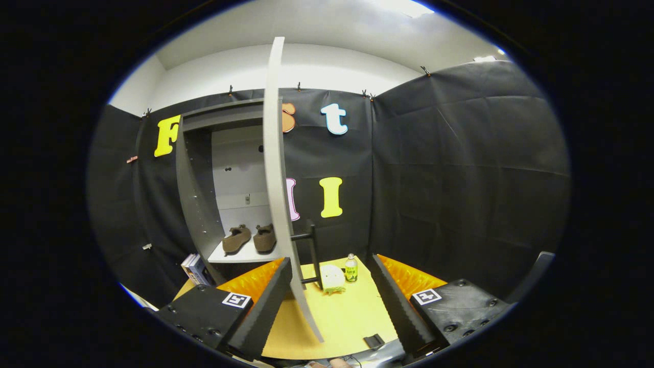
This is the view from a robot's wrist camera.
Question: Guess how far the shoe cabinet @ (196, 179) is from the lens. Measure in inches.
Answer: 19.8 in

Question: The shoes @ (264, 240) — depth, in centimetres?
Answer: 56.0 cm

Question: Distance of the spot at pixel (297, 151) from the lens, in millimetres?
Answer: 1019 mm

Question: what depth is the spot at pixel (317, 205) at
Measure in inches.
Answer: 43.3 in

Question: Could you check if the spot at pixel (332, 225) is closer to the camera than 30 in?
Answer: no

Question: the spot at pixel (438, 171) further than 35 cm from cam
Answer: yes

